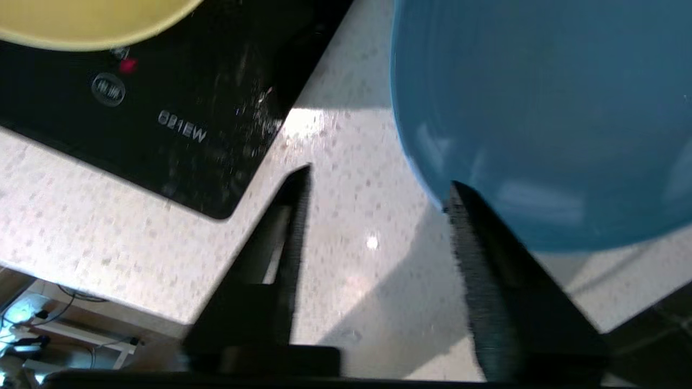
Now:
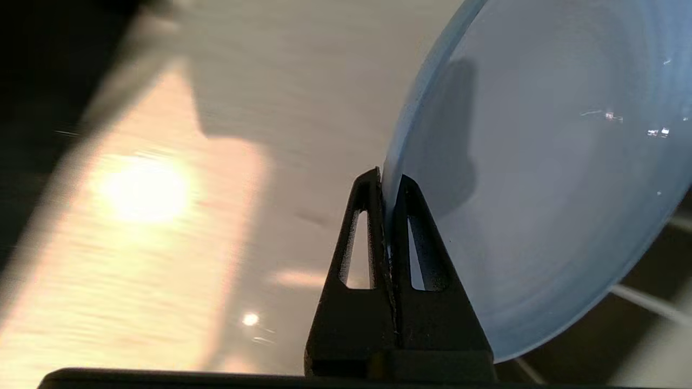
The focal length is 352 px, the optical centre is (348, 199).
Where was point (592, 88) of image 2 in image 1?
out of view
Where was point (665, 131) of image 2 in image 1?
out of view
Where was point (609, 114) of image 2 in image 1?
out of view
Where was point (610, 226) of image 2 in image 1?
out of view
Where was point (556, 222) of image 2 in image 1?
out of view
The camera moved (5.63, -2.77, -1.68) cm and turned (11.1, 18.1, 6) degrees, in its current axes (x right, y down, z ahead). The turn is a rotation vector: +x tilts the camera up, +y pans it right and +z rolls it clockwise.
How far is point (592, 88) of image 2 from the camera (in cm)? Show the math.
Match in image 1: out of view, so can't triangulate
Depth by eye ≈ 16.3 cm
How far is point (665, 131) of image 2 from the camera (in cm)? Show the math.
Match in image 1: out of view, so can't triangulate
Depth by eye ≈ 18.5 cm
